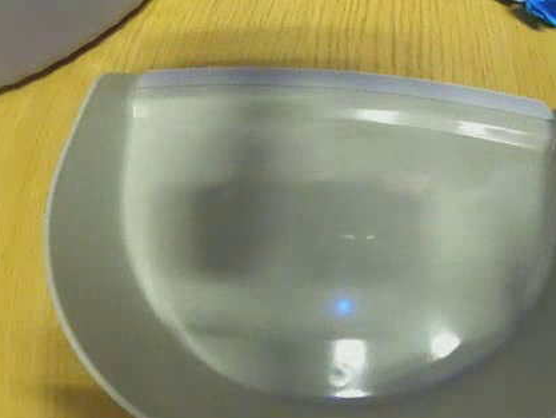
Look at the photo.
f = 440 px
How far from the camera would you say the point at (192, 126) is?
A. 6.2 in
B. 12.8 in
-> A. 6.2 in
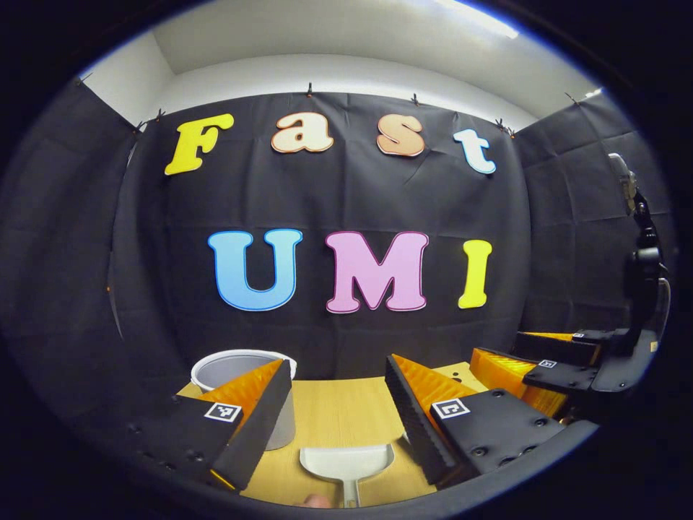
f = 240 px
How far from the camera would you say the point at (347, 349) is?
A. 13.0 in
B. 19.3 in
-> B. 19.3 in
